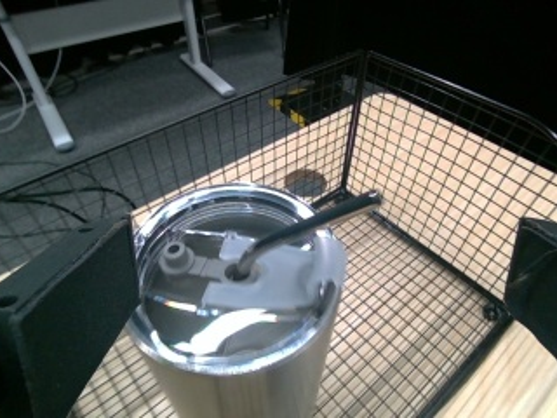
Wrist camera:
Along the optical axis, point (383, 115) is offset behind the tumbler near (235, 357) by 43 cm.
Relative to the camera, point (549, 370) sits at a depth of 29 cm.
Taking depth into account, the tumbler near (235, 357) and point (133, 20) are 204 cm apart.
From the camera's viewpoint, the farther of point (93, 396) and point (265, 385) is point (93, 396).
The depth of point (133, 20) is 180 cm.
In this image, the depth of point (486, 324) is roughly 32 cm.
